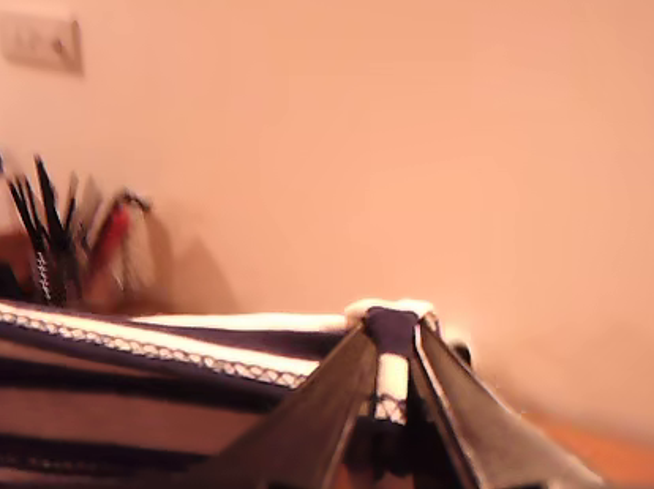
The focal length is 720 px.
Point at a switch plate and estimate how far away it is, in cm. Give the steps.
Location: (40, 40)
Edge pixels: (37, 68), (43, 15)
Span in the image = √((43 - 37)² + (68 - 15)²) = 53 px
Real span ≈ 8.6 cm
Distance from the camera = focal length · real span / span in the image = 720 · 8.6 / 53 = 116.8 cm
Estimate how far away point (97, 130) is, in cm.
114.7
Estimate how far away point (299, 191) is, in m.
1.049
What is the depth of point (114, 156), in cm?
115.5
